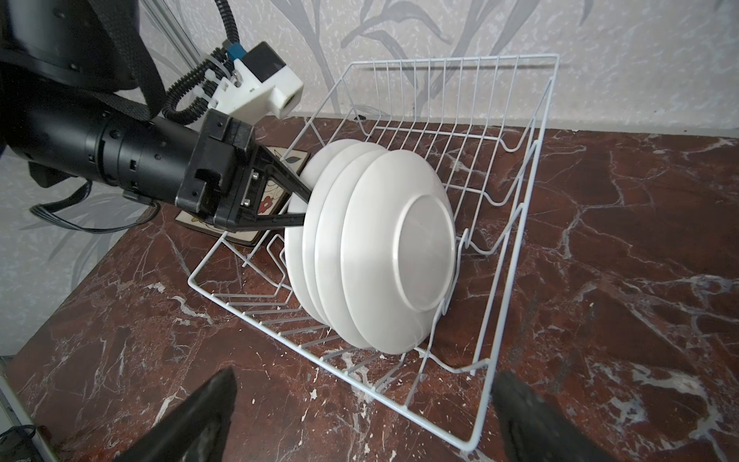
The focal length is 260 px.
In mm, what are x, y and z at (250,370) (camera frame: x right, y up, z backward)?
(-149, -176, -354)

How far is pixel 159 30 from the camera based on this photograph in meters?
0.63

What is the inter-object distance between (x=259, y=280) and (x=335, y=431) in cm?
23.7

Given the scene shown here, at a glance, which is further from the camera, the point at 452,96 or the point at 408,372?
the point at 452,96

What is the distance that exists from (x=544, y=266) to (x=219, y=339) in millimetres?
464

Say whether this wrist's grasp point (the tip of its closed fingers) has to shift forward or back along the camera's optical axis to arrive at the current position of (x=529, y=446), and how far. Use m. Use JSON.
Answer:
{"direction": "back", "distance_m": 0.019}

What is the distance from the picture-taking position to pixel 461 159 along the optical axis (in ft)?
1.48

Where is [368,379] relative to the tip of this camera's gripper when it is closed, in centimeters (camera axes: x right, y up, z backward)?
(1.2, -11.6, -22.1)

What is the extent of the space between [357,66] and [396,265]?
1.561 feet

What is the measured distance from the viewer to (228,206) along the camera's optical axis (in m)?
0.19

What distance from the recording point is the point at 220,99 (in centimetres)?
21.0

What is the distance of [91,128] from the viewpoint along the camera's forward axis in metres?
0.17

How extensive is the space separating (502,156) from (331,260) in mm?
366

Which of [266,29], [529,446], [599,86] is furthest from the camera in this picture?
[266,29]

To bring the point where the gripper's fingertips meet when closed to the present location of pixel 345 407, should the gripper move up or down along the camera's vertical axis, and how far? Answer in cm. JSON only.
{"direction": "down", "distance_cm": 14.2}

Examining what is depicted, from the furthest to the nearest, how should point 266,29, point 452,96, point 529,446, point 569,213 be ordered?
point 266,29
point 452,96
point 569,213
point 529,446

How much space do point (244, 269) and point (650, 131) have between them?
2.232 feet

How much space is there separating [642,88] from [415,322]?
47.9cm

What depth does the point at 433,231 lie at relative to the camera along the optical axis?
27.4 cm

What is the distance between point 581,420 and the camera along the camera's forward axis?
0.818 feet

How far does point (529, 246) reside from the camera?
34.6 cm

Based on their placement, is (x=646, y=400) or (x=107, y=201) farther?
(x=107, y=201)

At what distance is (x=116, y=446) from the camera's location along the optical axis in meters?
0.35

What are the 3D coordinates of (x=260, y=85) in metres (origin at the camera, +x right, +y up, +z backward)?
(-0.082, 0.114, -0.214)

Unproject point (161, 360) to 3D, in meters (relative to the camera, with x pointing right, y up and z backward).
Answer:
(-0.307, -0.184, -0.402)

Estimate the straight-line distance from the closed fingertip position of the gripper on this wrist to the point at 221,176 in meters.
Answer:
0.15

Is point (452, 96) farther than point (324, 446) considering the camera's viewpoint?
Yes
